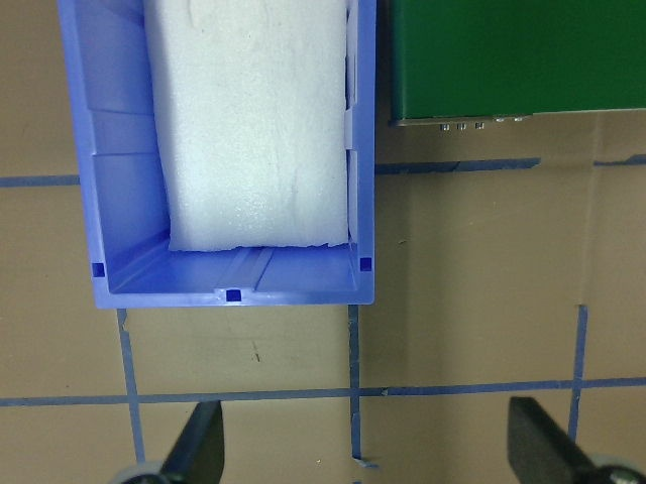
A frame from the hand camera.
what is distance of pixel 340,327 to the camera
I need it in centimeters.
Its depth is about 49.3cm.
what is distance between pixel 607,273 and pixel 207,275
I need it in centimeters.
About 39.9cm.
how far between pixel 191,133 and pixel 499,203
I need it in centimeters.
I get 30.1cm.
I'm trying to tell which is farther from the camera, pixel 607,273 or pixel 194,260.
Pixel 607,273 is more distant.
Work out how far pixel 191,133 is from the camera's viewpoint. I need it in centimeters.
It's about 41.5cm away.
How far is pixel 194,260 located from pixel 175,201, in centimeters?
About 5.9cm, straight-line.
